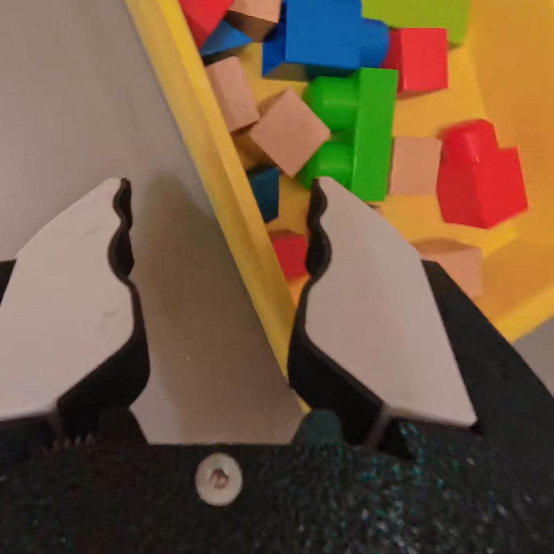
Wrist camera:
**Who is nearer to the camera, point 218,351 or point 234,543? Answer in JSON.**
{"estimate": "point 234,543"}

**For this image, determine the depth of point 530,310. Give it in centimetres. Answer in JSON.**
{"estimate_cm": 24.0}

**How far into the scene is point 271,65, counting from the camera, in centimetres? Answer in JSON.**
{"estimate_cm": 18.1}

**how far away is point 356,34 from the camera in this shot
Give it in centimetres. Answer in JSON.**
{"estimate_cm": 17.1}

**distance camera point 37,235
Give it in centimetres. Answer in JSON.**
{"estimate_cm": 8.8}

